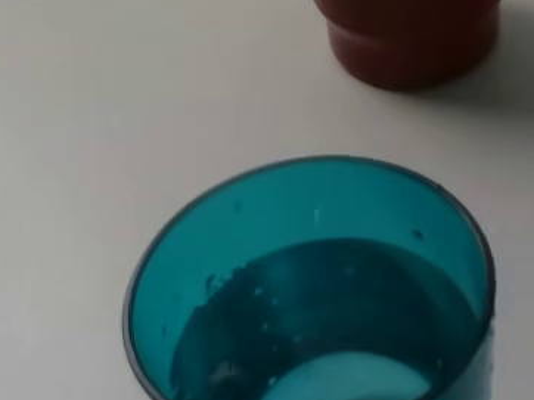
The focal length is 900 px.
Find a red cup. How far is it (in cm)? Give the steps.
Pixel: (410, 15)
Edge pixels: (328, 19), (497, 19)
Apparent size = 497 − 328 = 169 px
Actual size ≈ 6.4 cm
Distance = focal length × actual size / apparent size = 900 × 6.4 / 169 = 34.1 cm
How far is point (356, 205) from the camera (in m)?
0.192
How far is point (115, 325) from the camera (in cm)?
29.3
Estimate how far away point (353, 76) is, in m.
0.359
